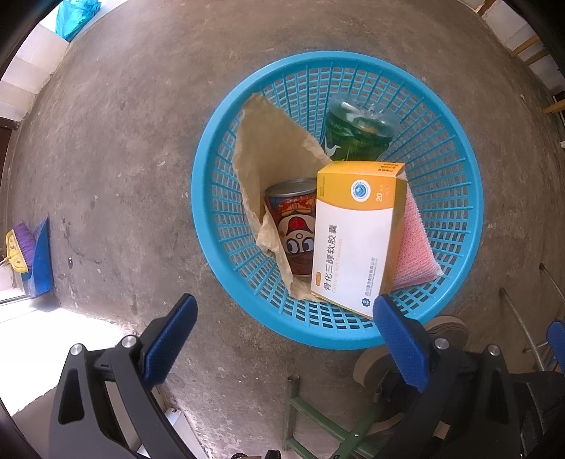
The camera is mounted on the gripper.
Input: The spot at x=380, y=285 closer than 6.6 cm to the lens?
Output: no
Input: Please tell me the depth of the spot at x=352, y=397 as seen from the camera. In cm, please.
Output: 37.2
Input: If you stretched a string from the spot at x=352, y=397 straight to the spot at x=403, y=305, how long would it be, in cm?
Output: 36.4
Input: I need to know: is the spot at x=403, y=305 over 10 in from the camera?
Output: no
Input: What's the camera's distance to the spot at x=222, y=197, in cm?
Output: 16.8
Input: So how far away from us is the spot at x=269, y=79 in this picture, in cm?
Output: 14.8
